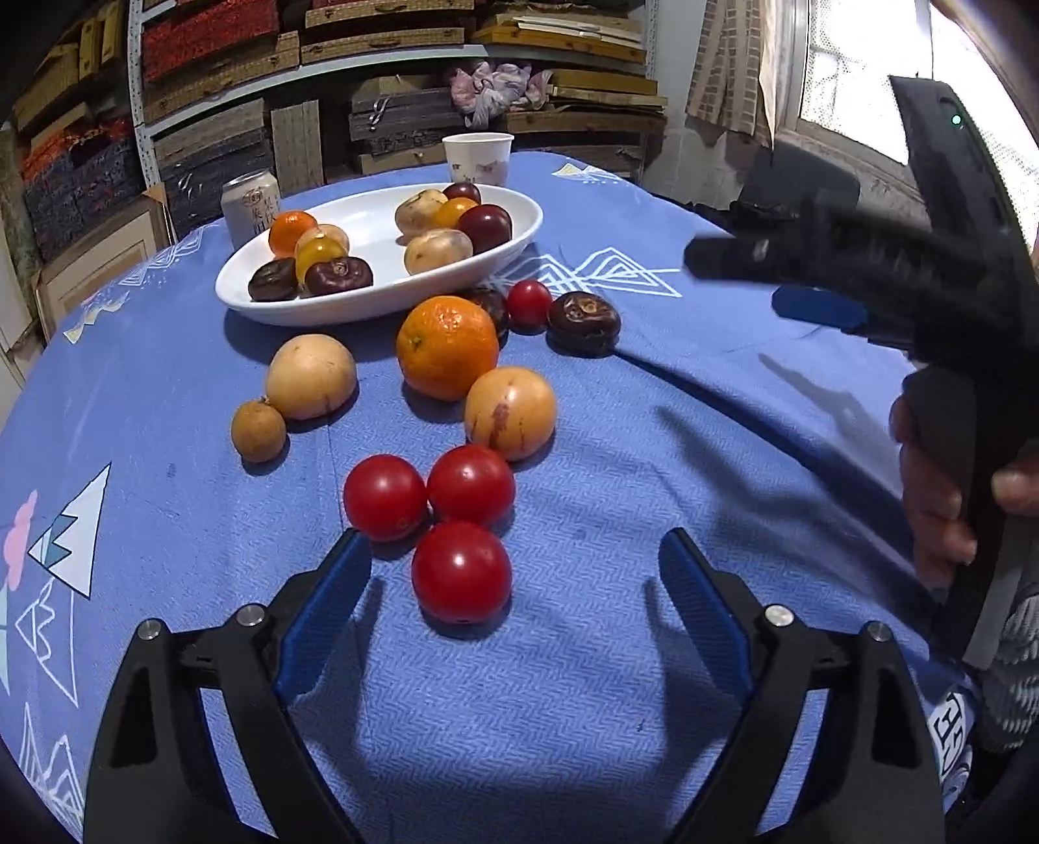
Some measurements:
Suppose a laser rangefinder on the camera measures both. Which reflection returns later, the dark brown fruit at pixel <583, 322> or the paper cup at pixel <478, 160>?
Answer: The paper cup
If someone said the dark brown fruit at pixel <583, 322> is nearer the camera than the paper cup at pixel <478, 160>, would they be right or wrong?
Answer: Right
Which would a lidar pulse from the camera bounce back from sooner: the small brown fruit at pixel <258, 430> or the small red tomato at pixel <530, 304>?
Answer: The small brown fruit
In a nearest-first ordering of the small brown fruit at pixel <258, 430> and the small red tomato at pixel <530, 304> by distance from the camera, would placing the small red tomato at pixel <530, 304> first be wrong or correct?
Answer: Wrong
Which side of the small brown fruit at pixel <258, 430> needs a block so the dark brown fruit at pixel <583, 322> can't slide sideways into it, left or right, from the camera's view?
Answer: Right
